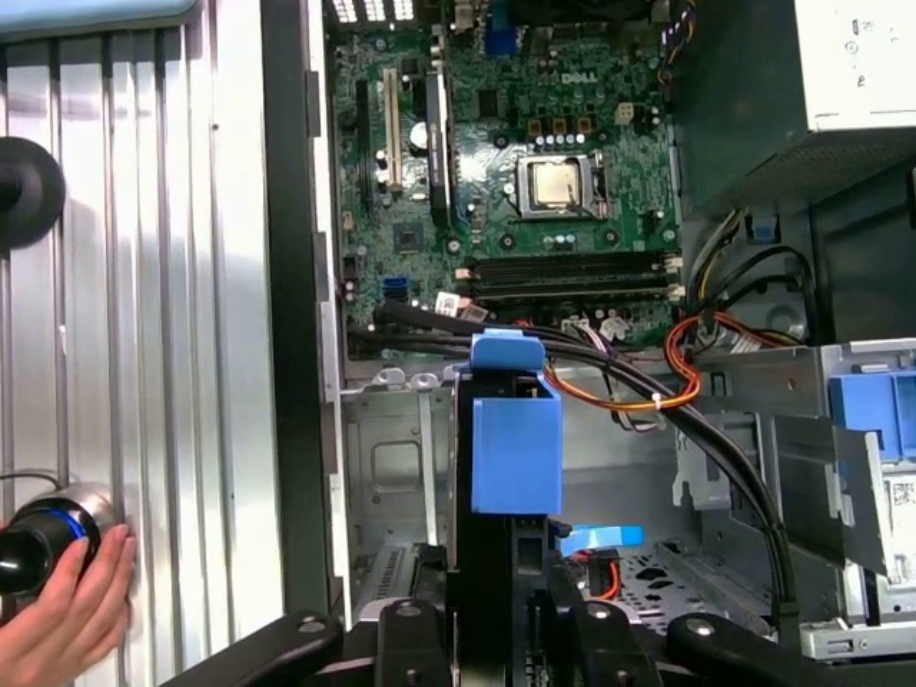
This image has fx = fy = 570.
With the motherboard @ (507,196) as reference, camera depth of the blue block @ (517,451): closer.
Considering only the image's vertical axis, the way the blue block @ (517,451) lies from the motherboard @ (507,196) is down.
